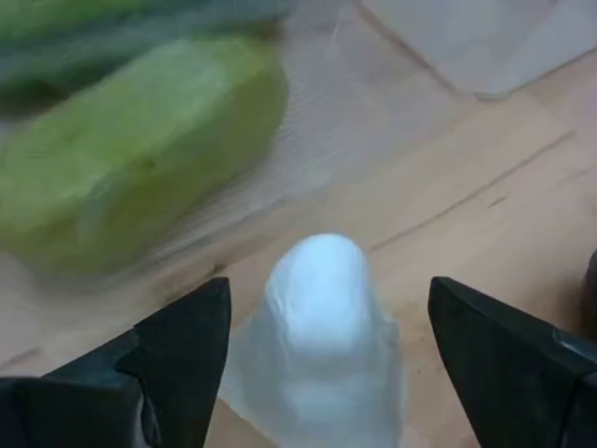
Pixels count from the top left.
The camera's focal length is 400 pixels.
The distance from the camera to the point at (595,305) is 14.6 centimetres.
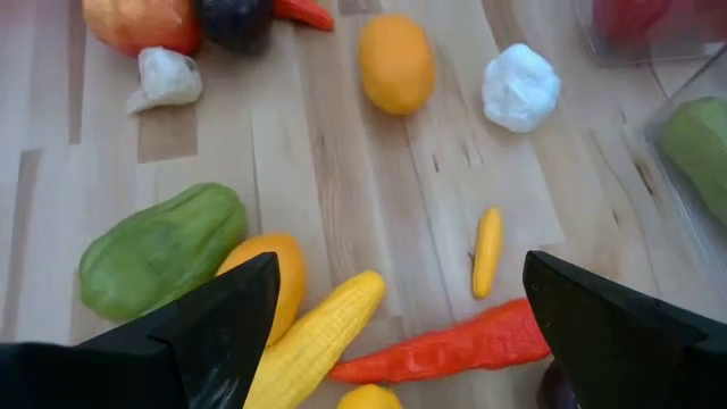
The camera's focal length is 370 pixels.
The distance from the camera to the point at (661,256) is 27.1 centimetres.
